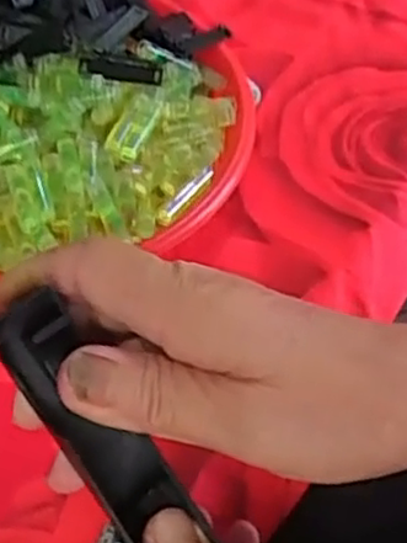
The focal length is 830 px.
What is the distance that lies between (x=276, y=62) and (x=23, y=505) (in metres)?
0.331

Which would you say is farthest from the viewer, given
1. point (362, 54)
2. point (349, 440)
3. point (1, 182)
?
point (362, 54)

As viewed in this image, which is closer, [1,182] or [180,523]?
[180,523]

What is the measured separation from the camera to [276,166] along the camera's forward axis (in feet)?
1.603

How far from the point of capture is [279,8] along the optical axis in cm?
57.7

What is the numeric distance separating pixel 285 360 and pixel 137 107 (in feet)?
0.865

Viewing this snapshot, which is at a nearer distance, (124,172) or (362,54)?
(124,172)

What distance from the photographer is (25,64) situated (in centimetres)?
46.1

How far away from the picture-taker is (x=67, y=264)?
0.260 meters

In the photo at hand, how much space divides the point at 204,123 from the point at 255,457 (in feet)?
0.864

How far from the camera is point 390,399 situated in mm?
234

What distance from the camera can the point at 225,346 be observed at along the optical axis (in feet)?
0.766

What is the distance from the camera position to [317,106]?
0.530 m

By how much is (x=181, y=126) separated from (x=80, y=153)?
0.190ft

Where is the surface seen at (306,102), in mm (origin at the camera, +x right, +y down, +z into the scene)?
(64, -104, 528)

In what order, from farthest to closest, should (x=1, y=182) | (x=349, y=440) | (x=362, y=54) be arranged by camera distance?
(x=362, y=54)
(x=1, y=182)
(x=349, y=440)

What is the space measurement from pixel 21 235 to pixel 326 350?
0.212 m

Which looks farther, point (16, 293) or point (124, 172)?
point (124, 172)

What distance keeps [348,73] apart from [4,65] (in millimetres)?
219

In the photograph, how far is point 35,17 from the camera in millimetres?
469

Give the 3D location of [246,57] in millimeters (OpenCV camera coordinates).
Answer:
(27, -138, 552)

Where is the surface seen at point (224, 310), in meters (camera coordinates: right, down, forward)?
(0.006, 0.011, 0.236)

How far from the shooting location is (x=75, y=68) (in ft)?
1.510
